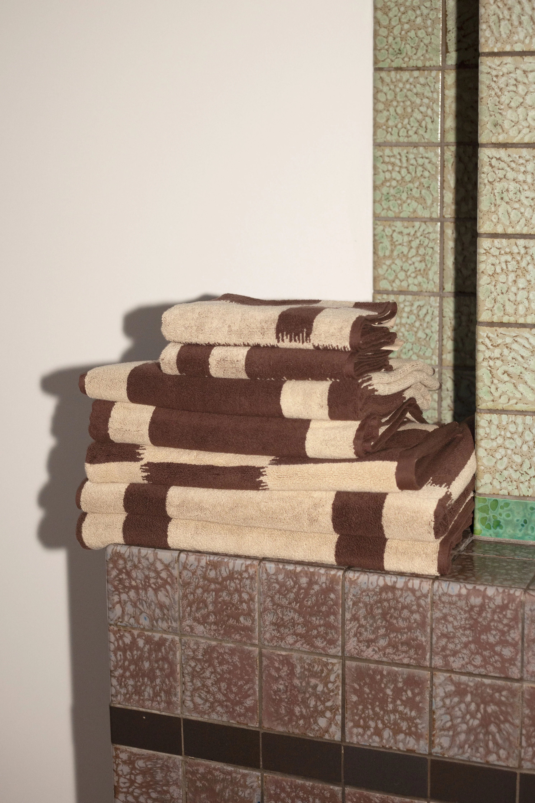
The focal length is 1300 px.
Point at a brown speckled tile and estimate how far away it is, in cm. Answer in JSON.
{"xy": [477, 628], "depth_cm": 146.5}
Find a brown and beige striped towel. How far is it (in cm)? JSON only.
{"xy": [293, 474], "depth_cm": 150.9}
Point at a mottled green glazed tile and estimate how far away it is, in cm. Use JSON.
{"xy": [460, 105], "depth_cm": 180.6}
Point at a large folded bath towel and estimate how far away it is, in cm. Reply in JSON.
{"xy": [275, 543], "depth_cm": 153.9}
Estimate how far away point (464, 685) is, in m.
1.474
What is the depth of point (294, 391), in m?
1.492
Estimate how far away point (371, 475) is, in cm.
148.2
